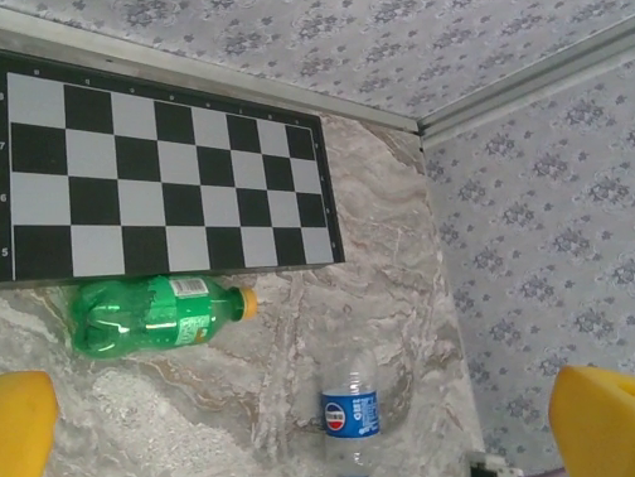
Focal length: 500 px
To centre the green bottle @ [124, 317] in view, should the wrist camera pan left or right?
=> left
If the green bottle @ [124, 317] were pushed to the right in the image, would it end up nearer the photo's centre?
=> yes
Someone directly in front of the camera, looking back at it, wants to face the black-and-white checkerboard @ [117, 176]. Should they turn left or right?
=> right
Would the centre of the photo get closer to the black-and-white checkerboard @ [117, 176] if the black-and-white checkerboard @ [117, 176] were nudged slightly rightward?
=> yes
